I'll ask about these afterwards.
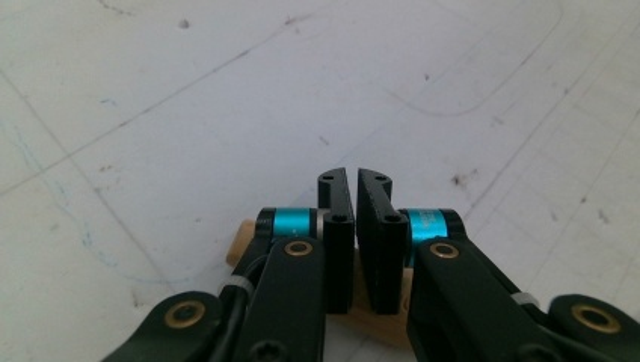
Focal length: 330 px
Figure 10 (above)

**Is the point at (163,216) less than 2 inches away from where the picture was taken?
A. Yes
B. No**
B

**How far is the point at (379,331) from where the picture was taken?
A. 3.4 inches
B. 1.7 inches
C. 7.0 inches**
A

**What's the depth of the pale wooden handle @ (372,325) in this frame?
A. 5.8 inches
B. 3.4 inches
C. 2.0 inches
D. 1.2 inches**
B

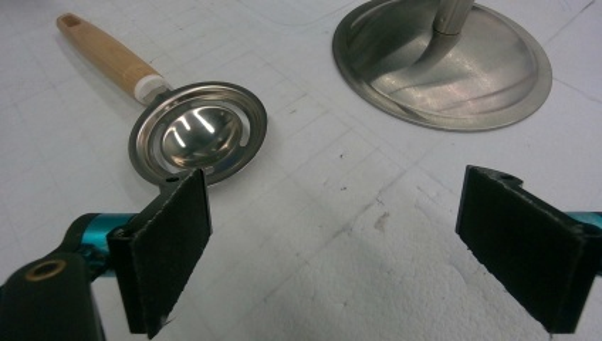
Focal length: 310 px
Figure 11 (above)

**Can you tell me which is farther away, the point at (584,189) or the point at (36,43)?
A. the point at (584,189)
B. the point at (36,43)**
B

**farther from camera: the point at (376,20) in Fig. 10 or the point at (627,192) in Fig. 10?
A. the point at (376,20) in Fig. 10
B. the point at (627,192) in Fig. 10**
A

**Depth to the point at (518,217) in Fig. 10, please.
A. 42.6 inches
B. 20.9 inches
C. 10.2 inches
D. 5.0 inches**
D

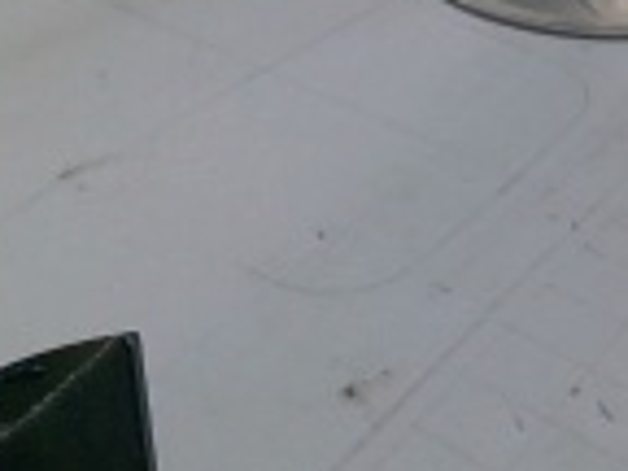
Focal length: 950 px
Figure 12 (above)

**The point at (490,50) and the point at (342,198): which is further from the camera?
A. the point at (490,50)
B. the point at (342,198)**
A

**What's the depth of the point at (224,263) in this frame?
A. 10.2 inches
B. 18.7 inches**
A

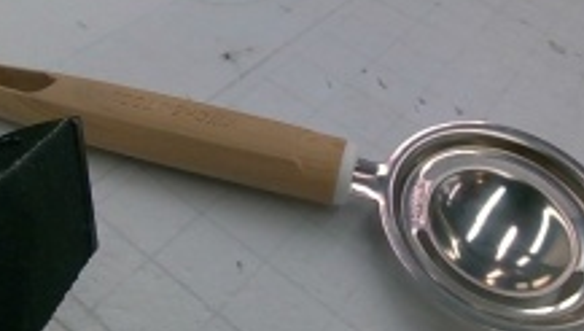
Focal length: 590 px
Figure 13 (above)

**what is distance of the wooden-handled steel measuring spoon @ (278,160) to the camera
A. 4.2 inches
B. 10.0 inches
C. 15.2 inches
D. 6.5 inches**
D

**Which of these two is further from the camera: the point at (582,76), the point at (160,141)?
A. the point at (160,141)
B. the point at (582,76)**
B

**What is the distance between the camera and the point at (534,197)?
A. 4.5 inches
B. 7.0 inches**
B

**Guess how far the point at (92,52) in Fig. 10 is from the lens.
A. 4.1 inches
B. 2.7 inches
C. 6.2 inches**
C

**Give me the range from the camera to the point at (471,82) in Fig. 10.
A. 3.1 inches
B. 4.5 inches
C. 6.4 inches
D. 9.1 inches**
C

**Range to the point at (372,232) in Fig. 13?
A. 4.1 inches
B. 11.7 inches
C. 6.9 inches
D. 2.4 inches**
C

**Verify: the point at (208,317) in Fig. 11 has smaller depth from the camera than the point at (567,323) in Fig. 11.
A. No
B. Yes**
A

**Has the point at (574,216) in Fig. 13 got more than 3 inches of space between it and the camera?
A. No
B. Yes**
B

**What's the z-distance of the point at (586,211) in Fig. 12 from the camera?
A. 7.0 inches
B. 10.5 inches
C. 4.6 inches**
B

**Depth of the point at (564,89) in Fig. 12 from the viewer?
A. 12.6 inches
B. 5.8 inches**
A

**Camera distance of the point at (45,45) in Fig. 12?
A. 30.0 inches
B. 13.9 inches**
B

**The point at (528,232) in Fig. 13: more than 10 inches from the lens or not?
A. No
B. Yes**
A

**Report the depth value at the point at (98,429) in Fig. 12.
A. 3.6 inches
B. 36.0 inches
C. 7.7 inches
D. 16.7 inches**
A

